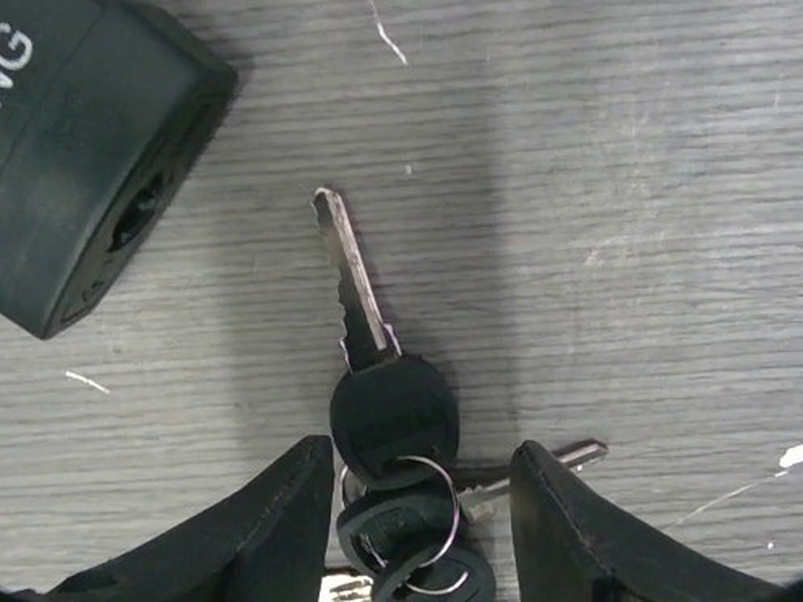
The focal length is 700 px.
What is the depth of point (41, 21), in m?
0.101
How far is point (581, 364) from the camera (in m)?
0.151
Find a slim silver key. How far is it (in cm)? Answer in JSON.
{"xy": [370, 344], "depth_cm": 14.5}
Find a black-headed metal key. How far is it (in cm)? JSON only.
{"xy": [395, 406], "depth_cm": 14.4}
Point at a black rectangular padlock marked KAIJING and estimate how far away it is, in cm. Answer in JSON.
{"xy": [12, 94], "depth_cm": 10.3}
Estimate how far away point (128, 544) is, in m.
0.171
